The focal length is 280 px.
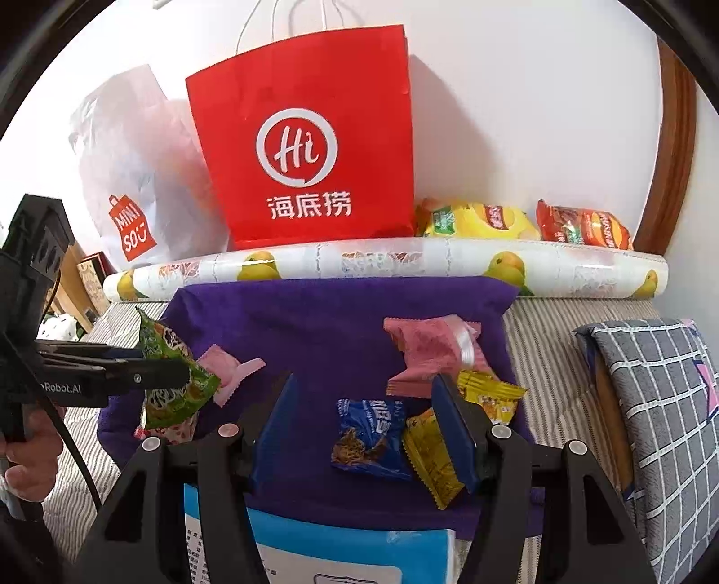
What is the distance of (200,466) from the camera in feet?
0.176

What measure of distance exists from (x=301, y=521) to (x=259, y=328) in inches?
7.71

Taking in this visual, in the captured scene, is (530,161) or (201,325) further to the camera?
(530,161)

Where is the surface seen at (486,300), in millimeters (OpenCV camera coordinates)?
(103, -5, 222)

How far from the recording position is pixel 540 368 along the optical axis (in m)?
0.211

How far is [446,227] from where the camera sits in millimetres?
303

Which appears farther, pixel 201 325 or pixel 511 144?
pixel 511 144

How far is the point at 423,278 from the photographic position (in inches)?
9.88

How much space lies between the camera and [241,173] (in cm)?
25.1

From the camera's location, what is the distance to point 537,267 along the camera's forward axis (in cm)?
23.7

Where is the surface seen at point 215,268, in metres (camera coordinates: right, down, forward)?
(-0.166, -0.041, 0.272)

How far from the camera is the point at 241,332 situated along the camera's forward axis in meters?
0.259

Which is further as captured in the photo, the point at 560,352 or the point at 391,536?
the point at 560,352

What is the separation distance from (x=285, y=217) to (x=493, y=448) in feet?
0.954

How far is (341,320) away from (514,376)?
15.8 cm

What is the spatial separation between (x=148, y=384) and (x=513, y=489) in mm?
182

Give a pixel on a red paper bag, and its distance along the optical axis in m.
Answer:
(310,134), 0.219 m

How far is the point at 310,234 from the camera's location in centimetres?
29.9
